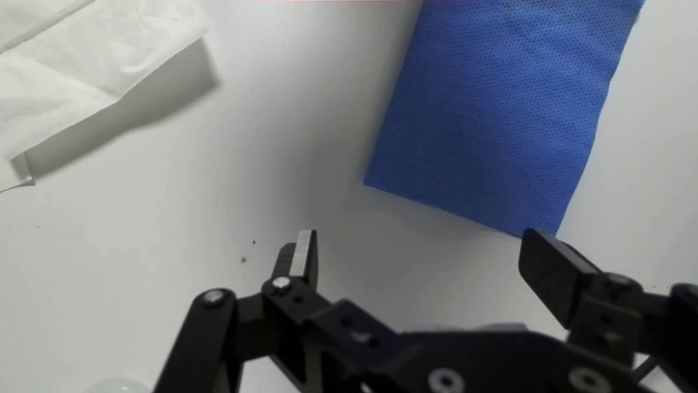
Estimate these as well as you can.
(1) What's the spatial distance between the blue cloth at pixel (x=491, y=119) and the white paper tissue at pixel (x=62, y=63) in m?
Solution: Around 0.380 meters
